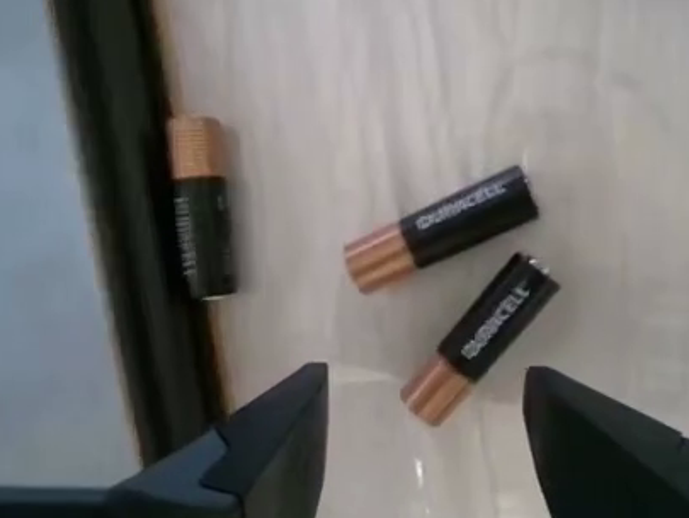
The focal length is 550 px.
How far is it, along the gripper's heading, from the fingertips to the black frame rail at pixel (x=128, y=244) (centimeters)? 4.8 cm.
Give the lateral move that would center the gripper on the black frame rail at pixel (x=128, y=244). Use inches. Around 3.0 in left.
